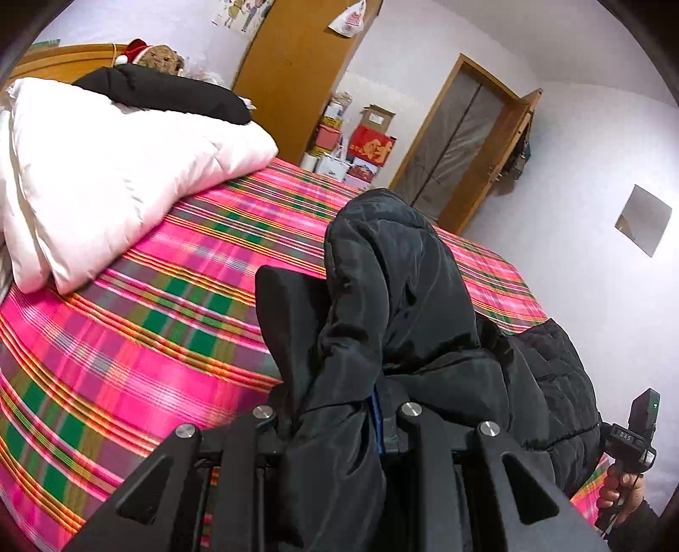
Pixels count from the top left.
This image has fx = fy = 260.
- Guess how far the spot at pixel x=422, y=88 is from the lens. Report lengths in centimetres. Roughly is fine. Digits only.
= 188
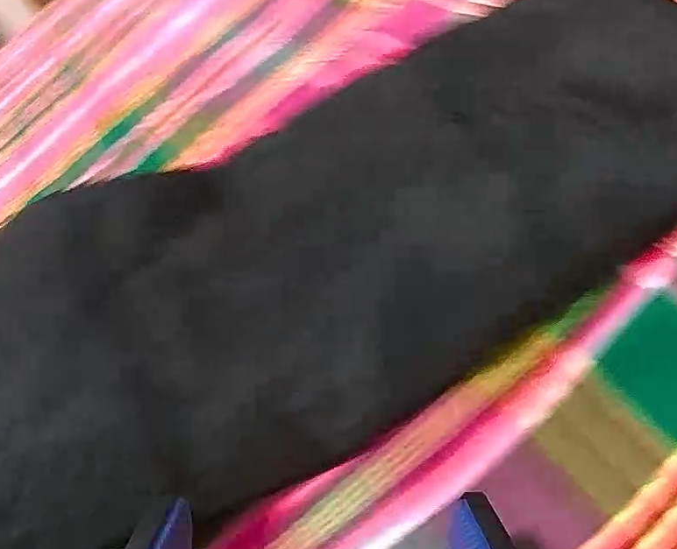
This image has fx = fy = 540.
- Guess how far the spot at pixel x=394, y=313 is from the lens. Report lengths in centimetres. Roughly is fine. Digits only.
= 16
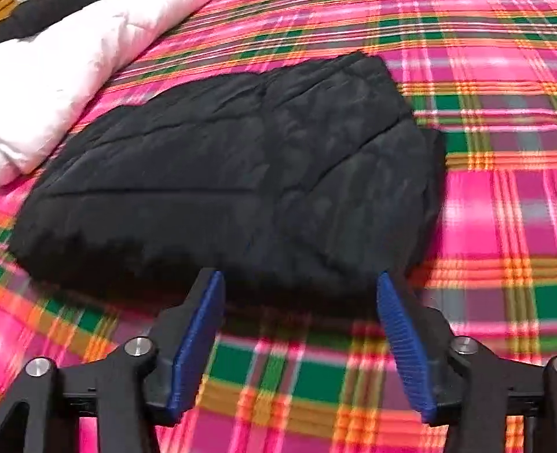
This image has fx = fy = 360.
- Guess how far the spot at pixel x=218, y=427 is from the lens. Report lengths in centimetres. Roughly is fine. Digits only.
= 26
